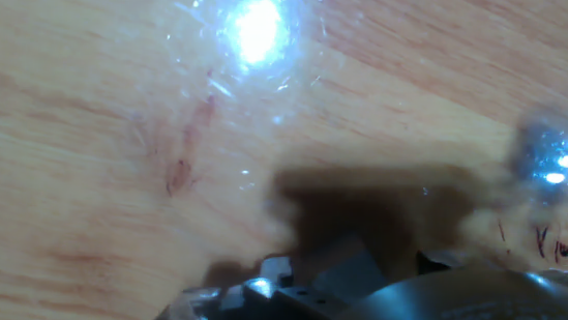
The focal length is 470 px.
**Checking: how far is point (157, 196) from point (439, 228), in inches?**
5.3 inches

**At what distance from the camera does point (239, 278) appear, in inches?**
8.8 inches

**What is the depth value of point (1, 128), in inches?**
8.4 inches

